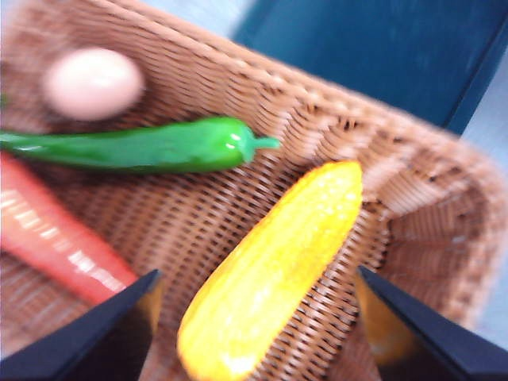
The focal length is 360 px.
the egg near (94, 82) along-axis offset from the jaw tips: 12.7 centimeters
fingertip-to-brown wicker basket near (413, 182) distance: 11.1 centimeters
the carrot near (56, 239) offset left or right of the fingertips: 11.8 centimeters left
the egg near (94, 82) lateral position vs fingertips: 10.3 centimeters left
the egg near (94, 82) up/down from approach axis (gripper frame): 5.5 centimeters up
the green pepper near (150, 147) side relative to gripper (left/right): left
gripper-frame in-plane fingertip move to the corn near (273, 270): 0.6 centimeters right, 3.1 centimeters down
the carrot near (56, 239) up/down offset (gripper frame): 2.8 centimeters down
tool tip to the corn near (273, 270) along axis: 5.3 centimeters
